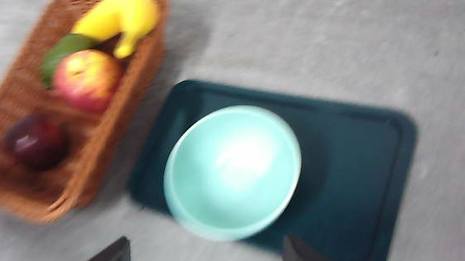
The photo places the red-yellow apple at a depth of 42 cm.
The yellow banana is at a depth of 44 cm.
From the camera's viewpoint, the closer of the dark maroon plum and the dark tray is the dark tray.
Measured from the camera, the farther of the green fruit and the teal bowl is the green fruit.
Side to side, the width of the red-yellow apple is about 7 cm.
